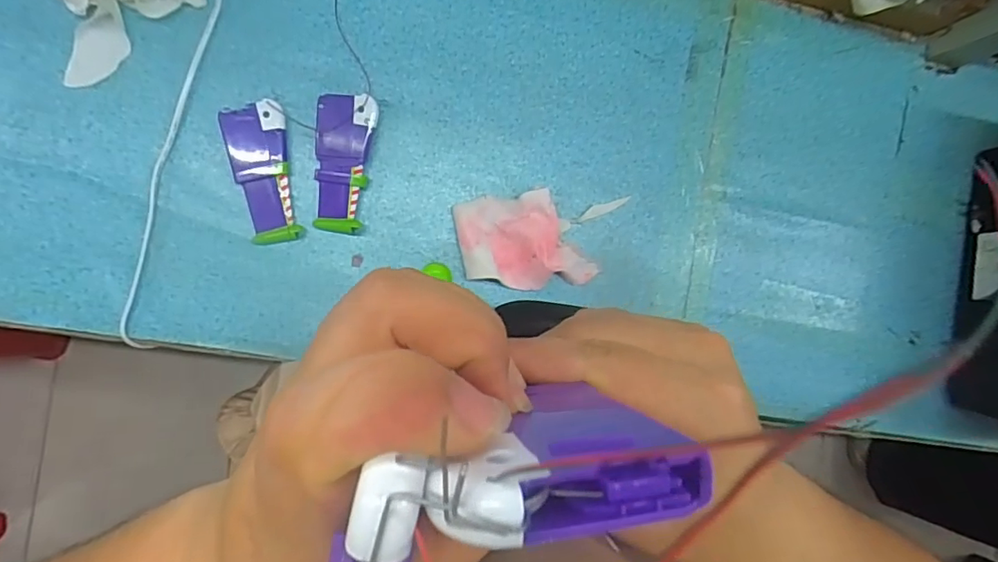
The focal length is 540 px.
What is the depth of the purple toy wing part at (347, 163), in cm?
47.6
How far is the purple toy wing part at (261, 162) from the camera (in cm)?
46.9
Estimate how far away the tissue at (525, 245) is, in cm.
50.2
